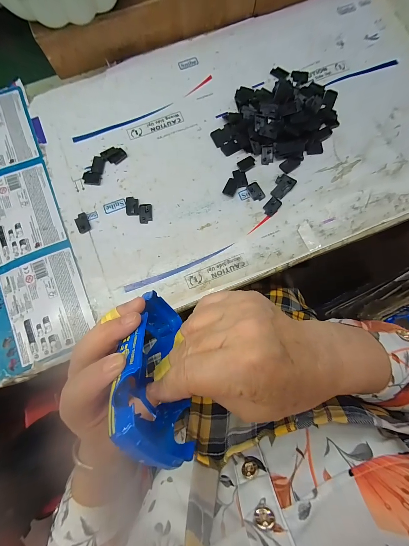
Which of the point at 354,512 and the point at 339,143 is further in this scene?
the point at 339,143

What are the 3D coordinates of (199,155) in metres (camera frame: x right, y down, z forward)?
(-0.007, -0.182, 0.361)

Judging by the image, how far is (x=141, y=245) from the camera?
337 mm

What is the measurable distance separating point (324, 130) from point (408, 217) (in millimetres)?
181

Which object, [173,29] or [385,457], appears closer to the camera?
[385,457]

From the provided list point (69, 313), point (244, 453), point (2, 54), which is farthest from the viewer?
point (2, 54)

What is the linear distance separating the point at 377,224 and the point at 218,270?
24.4cm

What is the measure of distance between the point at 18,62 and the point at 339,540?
0.88 m

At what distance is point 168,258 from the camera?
33.4 cm

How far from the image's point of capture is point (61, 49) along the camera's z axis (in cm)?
35.0

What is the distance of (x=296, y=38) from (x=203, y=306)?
0.49 metres

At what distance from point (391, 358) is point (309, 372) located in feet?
0.28

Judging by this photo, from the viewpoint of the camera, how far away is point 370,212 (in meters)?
0.34

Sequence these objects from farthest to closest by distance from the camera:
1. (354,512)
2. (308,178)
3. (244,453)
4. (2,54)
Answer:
(2,54) > (308,178) > (244,453) > (354,512)

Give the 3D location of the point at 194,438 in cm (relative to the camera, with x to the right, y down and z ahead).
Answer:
(-0.9, 14.7, 20.7)

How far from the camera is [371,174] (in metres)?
0.35

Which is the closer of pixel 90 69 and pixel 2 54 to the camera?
pixel 90 69

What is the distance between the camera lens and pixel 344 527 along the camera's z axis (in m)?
0.13

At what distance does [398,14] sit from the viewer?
1.334 feet

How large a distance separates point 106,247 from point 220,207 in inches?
6.96

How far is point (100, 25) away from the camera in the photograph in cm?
34.3

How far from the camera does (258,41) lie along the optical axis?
0.39 meters

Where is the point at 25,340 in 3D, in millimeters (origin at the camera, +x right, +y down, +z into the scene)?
(-244, 92, 317)
